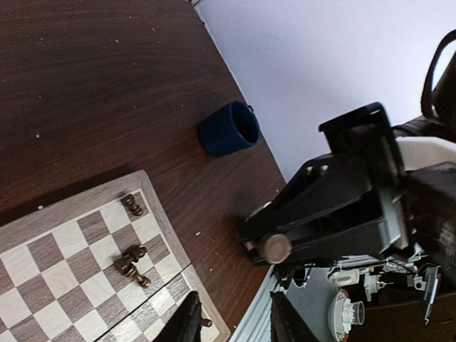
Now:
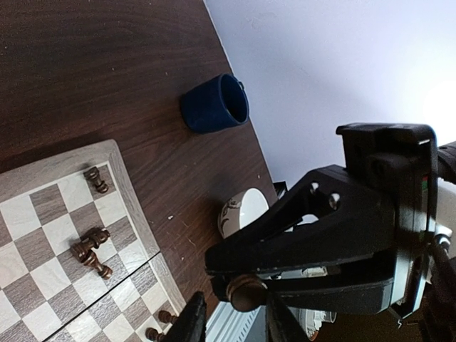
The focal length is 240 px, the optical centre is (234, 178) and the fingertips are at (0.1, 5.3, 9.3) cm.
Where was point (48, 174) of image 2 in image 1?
[91, 203]
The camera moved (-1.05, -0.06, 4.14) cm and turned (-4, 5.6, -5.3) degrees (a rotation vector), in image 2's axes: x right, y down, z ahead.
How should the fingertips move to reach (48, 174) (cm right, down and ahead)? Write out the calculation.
Match in image 1: (91, 203)
Lens distortion: too large to triangulate
Depth: about 17.4 cm
Right of the camera: about -16.9 cm
Down from the camera: about -0.3 cm
From the fingertips = (right, down, depth) - fingertips = (-16.9, -0.3, 17.4) - (0.1, 5.3, 9.3) = (-17.0, -5.6, 8.1) cm
Would closing now pinch that exact spot? no
